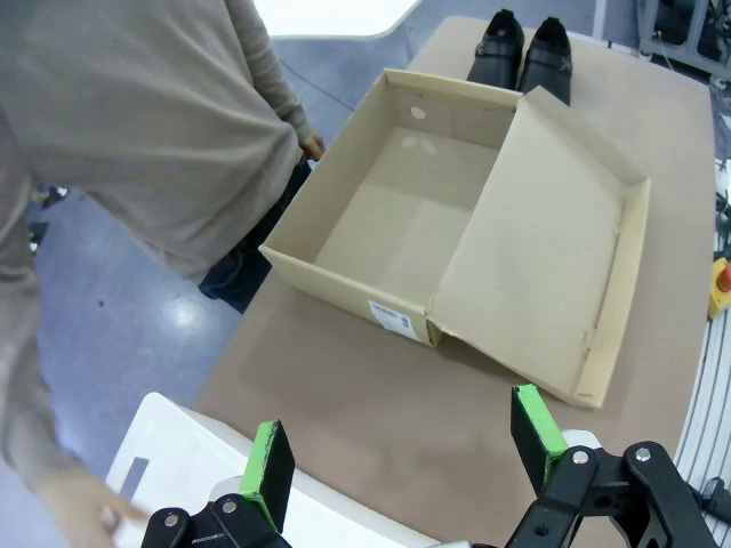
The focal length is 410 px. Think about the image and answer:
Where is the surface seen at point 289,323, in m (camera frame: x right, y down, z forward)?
(-0.104, 0.059, 0.556)

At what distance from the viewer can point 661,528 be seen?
0.195 feet

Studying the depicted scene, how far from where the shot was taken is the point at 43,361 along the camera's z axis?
191.4 centimetres

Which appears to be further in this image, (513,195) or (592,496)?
(513,195)

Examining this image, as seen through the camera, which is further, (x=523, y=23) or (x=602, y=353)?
(x=523, y=23)

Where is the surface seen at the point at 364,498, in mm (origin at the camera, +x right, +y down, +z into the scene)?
(-1, 254, 439)

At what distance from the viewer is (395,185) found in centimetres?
61.0

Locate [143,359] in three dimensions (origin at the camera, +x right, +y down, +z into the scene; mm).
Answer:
(-1052, 372, 1749)

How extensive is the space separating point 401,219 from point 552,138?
236 millimetres

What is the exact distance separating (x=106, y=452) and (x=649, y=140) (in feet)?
7.393

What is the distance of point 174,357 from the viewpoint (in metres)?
1.712

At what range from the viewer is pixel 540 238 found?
1.445 feet

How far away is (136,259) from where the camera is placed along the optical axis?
6.653 ft

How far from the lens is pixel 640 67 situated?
618 millimetres

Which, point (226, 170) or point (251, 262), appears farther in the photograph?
point (251, 262)

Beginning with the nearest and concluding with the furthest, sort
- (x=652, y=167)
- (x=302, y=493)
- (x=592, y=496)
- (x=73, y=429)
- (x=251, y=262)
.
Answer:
(x=592, y=496), (x=302, y=493), (x=652, y=167), (x=251, y=262), (x=73, y=429)

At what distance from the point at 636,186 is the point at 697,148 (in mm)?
201

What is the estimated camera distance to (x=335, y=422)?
0.485 m

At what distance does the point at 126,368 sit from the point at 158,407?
5.520 ft

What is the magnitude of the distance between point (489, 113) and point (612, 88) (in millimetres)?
302

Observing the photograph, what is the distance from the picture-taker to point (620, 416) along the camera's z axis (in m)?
0.406

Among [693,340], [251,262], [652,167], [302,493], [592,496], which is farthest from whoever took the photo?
[251,262]

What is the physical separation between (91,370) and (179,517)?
223.5 centimetres
